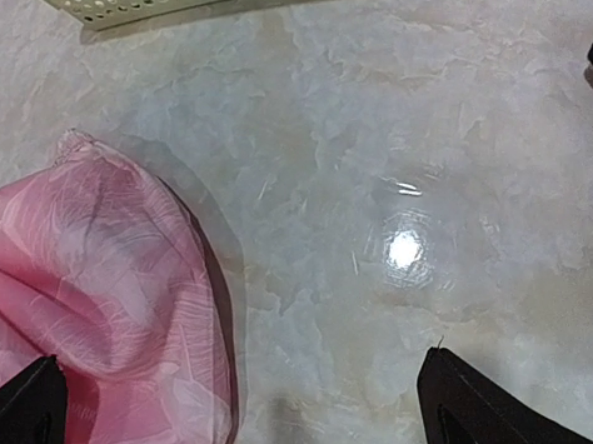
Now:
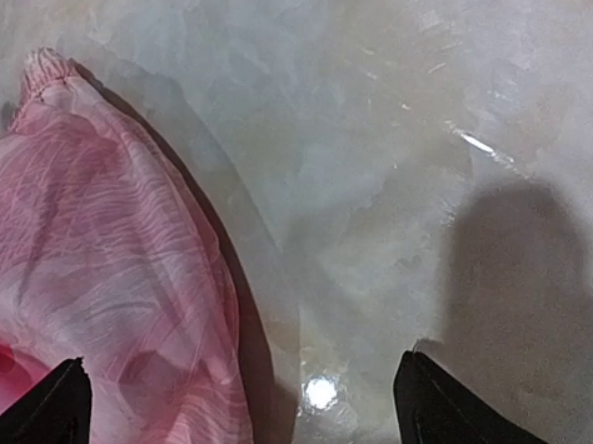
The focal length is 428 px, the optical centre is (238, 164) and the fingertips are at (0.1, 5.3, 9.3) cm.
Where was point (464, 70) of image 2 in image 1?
[311, 122]
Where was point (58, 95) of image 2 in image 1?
[91, 149]
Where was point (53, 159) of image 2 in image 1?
[101, 171]
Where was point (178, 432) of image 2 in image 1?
[179, 311]
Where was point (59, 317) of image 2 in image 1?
[110, 241]
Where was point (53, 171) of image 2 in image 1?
[101, 177]
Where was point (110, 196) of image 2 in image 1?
[131, 194]
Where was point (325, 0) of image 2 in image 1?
[245, 99]
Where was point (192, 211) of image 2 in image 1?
[181, 203]
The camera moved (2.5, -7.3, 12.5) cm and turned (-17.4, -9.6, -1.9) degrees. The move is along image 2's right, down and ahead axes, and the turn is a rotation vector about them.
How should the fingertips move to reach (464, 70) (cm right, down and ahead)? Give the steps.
Match in image 1: (311, 122)
Lens distortion: too large to triangulate
Estimated depth ≈ 10.7 cm
Right of the camera ≈ 6.4 cm
Down from the camera ≈ -2.7 cm
Offset = (right, down, depth) - fingertips = (6.4, -2.7, 10.7) - (0.1, 5.3, 9.3) = (6.3, -8.0, 1.4) cm
Would the fingertips close on that exact spot? no
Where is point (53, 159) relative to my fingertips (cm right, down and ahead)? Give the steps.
Match in image 1: (101, 171)
Lens distortion: significant, but it mostly cancels in the depth
Without the rotation = (101, 171) rotated by (17.4, 9.6, 1.9) degrees = (175, 36)
Disparity in y = 36 - 159 = -123 px
Pixels from centre = 36 - 164 = -128 px
Depth = (focal length · move down - pixels from centre · move ahead) / disparity = (428 · (-7.3) - (-128) · 12.5) / (-123) = (-3124.4 - (-1600)) / (-123) = -1524.4 / (-123) = 12.4 cm
Right of the camera ≈ -5.7 cm
Down from the camera ≈ -0.2 cm
Offset = (right, down, depth) - fingertips = (-5.7, -0.2, 12.4) - (0.1, 5.3, 9.3) = (-5.8, -5.5, 3.1) cm
Would the fingertips close on that exact spot? no
